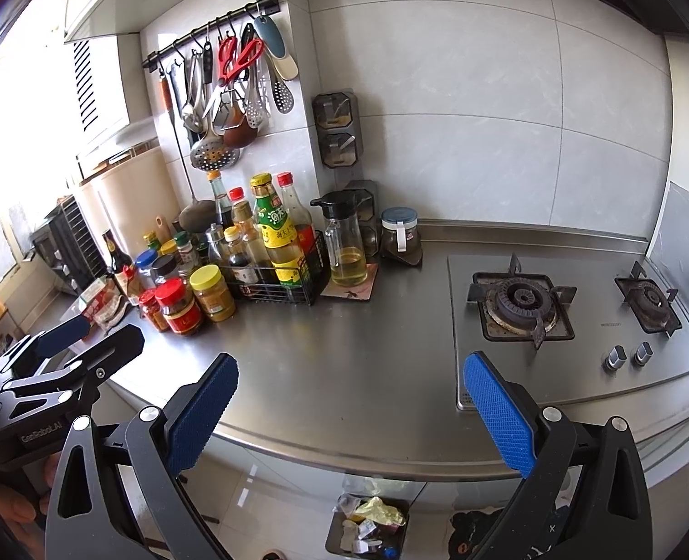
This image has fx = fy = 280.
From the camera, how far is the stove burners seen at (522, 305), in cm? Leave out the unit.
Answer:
45.5
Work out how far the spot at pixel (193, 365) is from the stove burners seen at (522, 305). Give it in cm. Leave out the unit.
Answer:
65.1
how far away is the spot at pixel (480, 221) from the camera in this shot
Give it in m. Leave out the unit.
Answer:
0.682
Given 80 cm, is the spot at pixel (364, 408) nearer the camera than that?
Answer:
yes
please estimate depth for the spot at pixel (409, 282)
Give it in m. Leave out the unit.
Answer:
0.602
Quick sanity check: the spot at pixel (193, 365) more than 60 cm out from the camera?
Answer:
no
